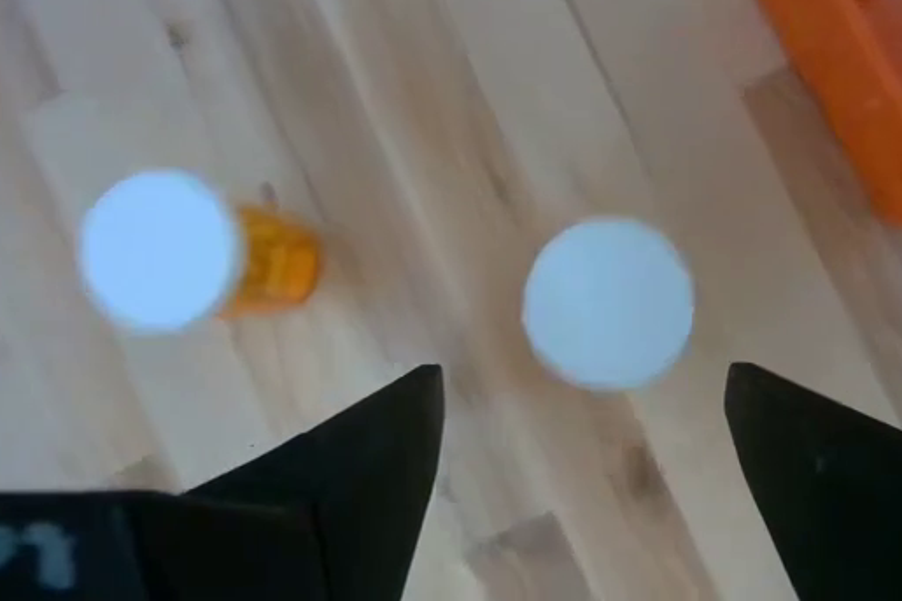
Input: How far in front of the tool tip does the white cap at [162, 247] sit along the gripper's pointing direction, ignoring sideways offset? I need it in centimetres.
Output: Still 5.5 centimetres.
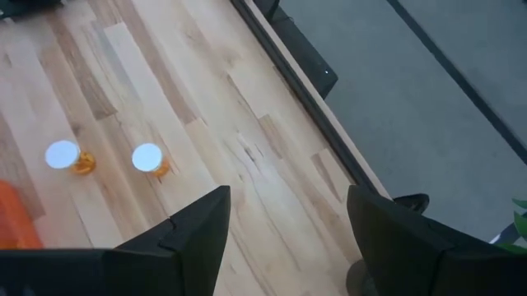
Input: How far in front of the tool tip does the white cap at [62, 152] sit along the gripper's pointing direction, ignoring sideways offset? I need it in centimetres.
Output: Still 27.9 centimetres.
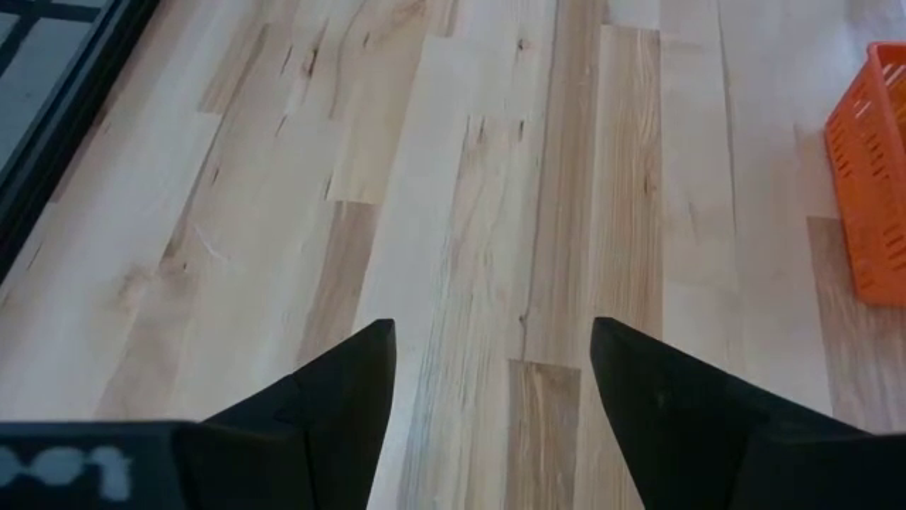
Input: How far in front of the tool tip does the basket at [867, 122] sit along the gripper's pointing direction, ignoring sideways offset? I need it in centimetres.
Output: Still 17.7 centimetres.
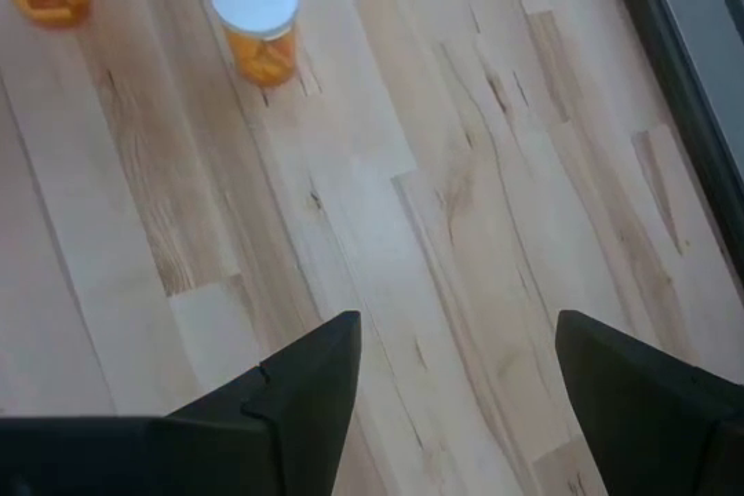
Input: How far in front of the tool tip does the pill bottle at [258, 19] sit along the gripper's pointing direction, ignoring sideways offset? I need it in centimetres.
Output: Still 16.3 centimetres.
